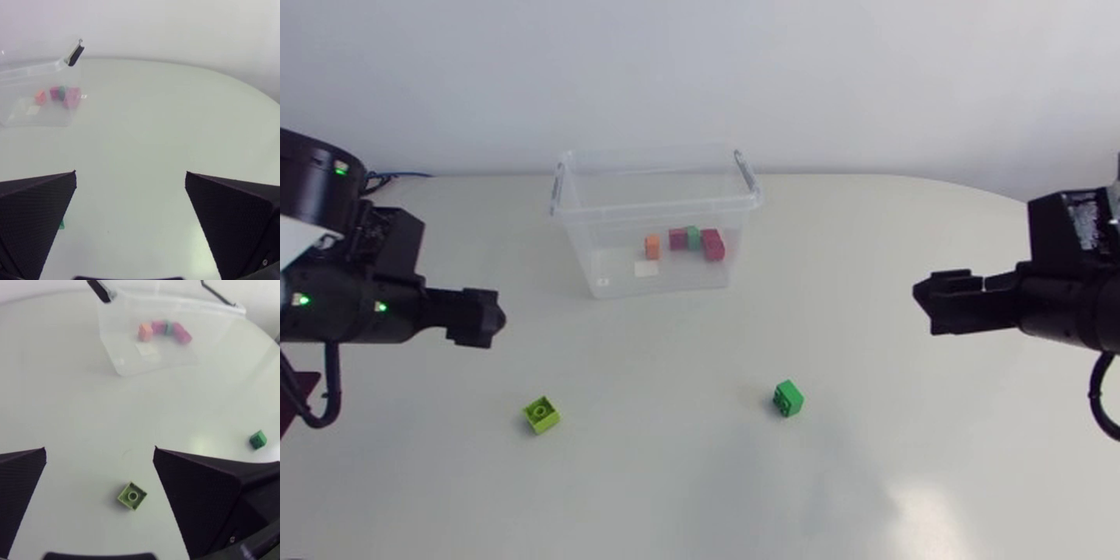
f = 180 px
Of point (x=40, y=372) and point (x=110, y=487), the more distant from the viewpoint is point (x=40, y=372).
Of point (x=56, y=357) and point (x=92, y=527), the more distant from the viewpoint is point (x=56, y=357).
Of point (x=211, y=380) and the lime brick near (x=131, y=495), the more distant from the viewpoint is point (x=211, y=380).
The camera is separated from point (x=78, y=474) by 9.5 in.
